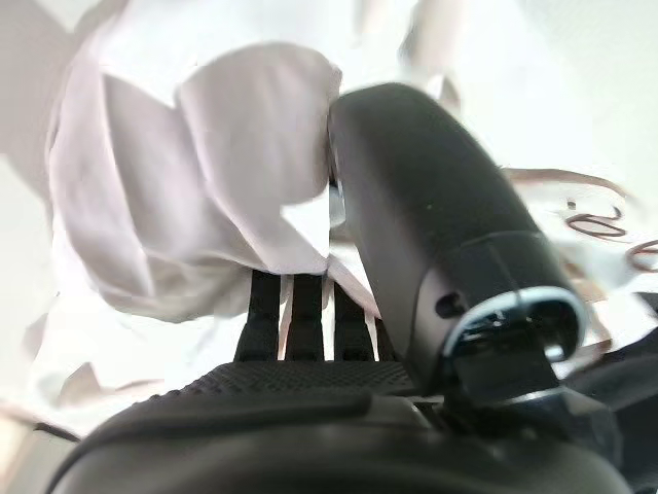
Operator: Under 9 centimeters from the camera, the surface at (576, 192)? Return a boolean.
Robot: false
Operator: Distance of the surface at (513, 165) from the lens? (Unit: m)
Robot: The camera is 0.136 meters from the surface at (513, 165).
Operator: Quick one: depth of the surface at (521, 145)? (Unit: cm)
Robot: Roughly 13.3 centimeters from the viewpoint.
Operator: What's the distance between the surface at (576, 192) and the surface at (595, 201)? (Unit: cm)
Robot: Estimated: 1.0 centimeters.
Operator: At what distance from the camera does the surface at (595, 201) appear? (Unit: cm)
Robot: Maybe 13.9 centimeters.
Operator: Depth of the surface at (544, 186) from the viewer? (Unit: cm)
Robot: Roughly 13.8 centimeters from the viewpoint.
